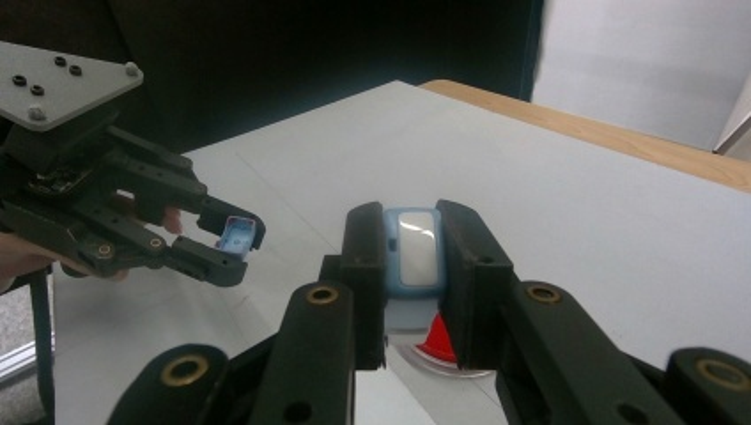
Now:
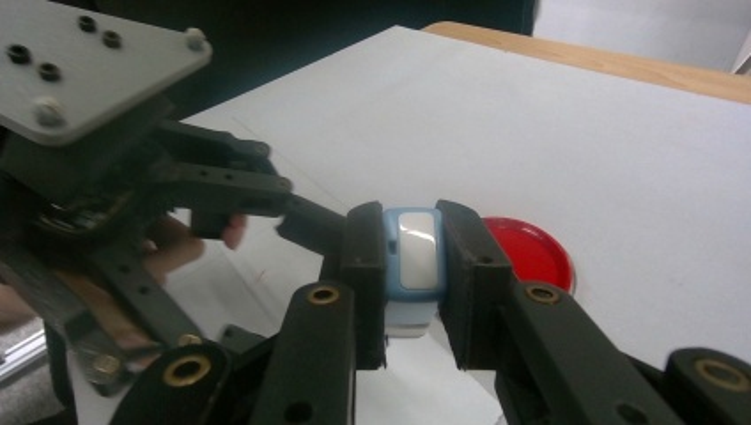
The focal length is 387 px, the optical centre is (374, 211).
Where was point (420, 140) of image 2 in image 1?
[405, 187]
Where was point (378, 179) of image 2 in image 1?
hidden
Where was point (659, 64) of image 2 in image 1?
[631, 135]
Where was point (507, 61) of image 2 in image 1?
[493, 121]
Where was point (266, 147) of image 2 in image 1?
moved
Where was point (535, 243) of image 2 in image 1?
hidden
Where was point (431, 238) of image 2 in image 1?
moved
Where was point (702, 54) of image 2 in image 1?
[686, 127]
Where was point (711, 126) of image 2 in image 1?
[668, 194]
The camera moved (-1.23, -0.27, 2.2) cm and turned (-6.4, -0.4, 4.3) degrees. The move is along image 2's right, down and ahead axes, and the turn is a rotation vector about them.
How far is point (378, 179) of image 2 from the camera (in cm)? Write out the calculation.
Same point in image 1: hidden, so can't triangulate
Depth ~ 31.7 cm
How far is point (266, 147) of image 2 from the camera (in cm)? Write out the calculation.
Same point in image 1: it moved, so can't triangulate
Depth ~ 18.2 cm
